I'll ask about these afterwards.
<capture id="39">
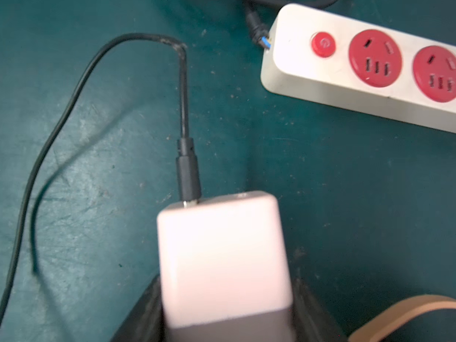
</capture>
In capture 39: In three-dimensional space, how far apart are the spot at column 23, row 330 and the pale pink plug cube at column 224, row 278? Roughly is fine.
Around 14 cm, point to point.
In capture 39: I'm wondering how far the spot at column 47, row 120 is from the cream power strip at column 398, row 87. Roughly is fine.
My estimate is 23 cm.
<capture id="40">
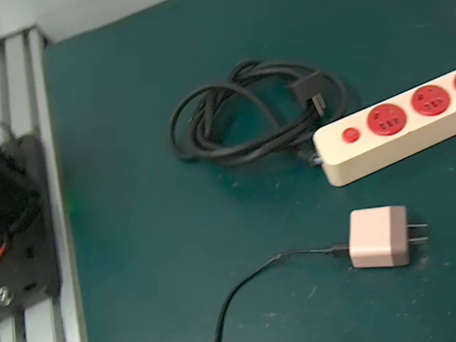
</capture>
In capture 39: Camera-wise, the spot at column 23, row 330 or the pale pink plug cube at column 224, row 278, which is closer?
Pretty sure it's the pale pink plug cube at column 224, row 278.
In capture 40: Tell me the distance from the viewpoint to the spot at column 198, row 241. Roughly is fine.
Estimated at 42 cm.
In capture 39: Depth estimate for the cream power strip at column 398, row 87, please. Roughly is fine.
It's 17 cm away.
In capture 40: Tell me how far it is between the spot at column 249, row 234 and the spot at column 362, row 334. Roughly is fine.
My estimate is 14 cm.
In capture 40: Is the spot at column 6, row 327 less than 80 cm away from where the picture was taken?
Yes.
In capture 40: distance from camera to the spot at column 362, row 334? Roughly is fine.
Estimated at 31 cm.
